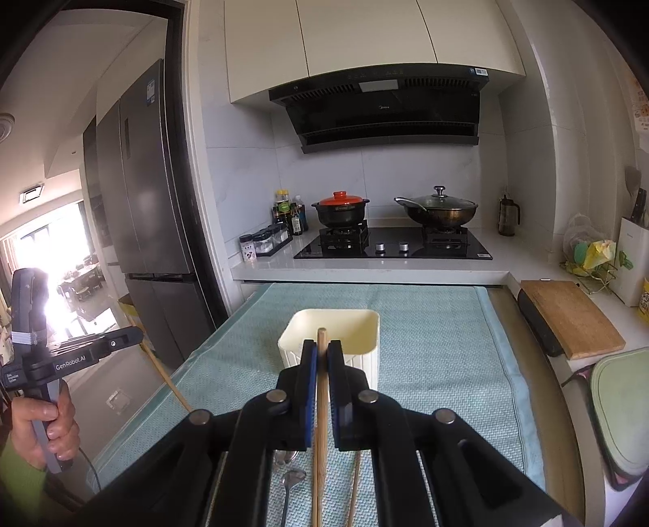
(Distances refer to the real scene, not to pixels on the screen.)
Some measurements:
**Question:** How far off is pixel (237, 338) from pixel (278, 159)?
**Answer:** The distance is about 1072 mm.

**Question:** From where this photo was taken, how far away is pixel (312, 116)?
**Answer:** Somewhere near 973 mm.

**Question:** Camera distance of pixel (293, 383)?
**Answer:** 89 mm from the camera.

